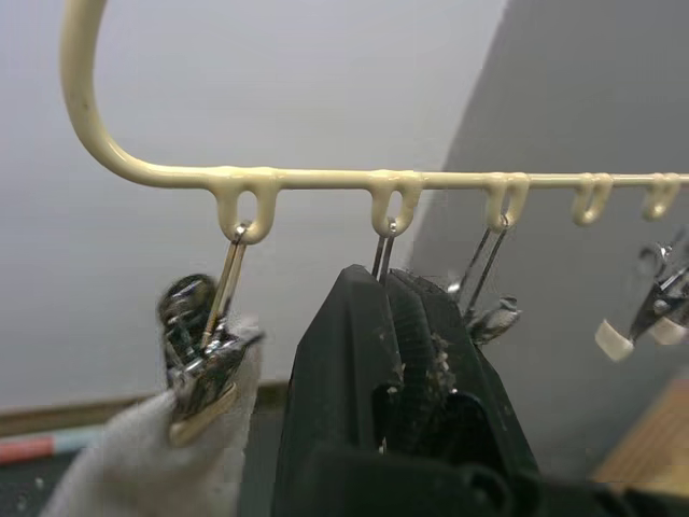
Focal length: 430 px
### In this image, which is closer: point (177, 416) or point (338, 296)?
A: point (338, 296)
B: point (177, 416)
A

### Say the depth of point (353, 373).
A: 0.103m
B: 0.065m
B

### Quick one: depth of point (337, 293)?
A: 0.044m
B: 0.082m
B

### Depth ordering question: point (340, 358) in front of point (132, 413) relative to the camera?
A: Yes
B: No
A

